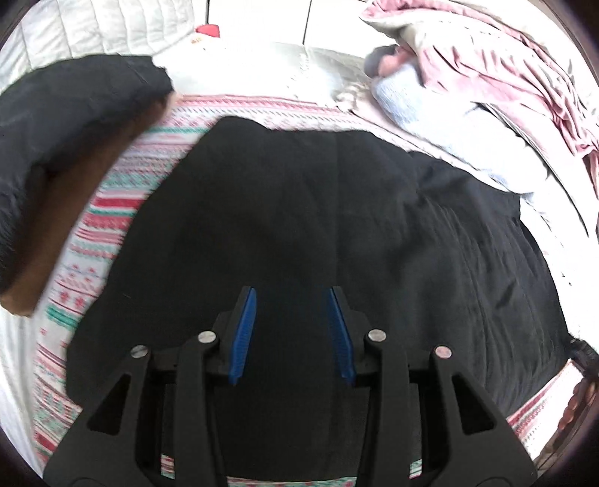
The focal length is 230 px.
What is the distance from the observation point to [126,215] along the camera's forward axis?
0.22m

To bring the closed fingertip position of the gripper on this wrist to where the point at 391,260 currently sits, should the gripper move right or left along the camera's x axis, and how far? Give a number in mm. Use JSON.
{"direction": "right", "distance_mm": 95}

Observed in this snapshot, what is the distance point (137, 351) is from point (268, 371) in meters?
0.10

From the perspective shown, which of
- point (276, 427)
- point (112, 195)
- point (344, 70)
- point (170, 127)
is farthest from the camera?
point (344, 70)

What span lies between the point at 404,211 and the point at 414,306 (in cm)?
11.8

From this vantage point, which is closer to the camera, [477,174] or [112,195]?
[112,195]

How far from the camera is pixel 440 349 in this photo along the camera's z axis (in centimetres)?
6.5

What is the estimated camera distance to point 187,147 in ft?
0.96

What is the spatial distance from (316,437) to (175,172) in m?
0.28

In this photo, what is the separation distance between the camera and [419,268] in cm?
20.1

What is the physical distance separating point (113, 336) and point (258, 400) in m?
0.12

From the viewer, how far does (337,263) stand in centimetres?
20.4

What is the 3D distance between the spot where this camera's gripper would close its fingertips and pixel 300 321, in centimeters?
4.4

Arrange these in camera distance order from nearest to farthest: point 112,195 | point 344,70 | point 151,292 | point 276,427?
point 276,427, point 151,292, point 112,195, point 344,70

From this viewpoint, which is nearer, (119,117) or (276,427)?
(276,427)

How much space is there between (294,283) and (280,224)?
2.55 inches

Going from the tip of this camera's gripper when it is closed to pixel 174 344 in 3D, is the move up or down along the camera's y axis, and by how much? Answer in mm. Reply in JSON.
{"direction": "down", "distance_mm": 43}

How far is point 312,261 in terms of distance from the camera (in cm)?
20.3

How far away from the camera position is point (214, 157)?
9.80 inches

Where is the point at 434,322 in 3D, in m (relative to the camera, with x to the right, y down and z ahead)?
(0.130, 0.075, 0.170)

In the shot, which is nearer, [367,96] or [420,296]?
[420,296]

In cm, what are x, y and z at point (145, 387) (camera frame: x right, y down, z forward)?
(-4.6, 4.6, 5.0)

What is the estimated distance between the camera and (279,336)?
156mm

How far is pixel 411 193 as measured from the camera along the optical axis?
269mm

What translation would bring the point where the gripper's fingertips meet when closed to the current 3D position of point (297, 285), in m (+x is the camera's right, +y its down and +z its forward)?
(0.005, 0.003, 0.057)

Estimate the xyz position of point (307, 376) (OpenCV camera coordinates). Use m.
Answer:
(0.011, 0.095, 0.140)

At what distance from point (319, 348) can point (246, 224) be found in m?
0.13
